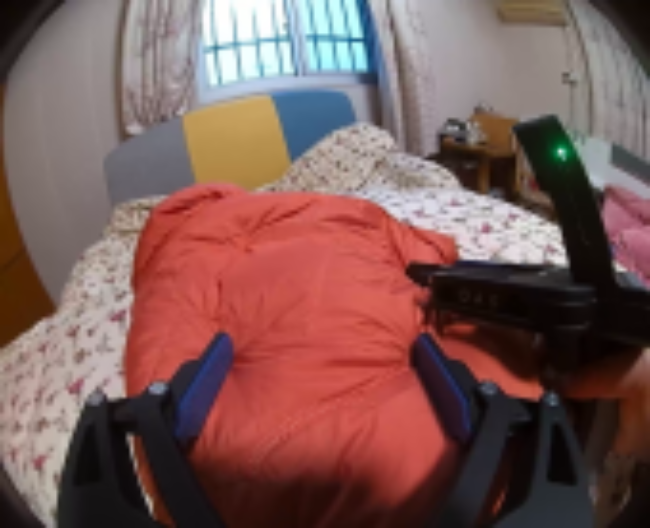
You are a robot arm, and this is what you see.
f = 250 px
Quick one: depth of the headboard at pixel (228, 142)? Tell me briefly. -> Around 32.9 inches.
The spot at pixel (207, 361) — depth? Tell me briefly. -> Close to 3.4 inches.
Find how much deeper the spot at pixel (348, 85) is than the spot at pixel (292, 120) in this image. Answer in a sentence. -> That's about 10.2 inches.
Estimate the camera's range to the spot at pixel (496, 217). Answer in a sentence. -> It's 14.6 inches away.
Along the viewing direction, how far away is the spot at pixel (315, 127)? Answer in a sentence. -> Its depth is about 38.2 inches.
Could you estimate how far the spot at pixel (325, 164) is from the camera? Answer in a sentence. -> The spot at pixel (325, 164) sits about 39.5 inches away.
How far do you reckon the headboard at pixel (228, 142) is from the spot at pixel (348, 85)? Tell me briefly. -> Looks like 34.3 inches.
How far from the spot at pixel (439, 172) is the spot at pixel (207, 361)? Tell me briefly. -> Around 36.8 inches.
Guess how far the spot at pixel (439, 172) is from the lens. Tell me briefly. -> 31.2 inches, roughly.
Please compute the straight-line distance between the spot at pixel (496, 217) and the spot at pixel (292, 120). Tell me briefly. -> Around 35.4 inches, point to point.
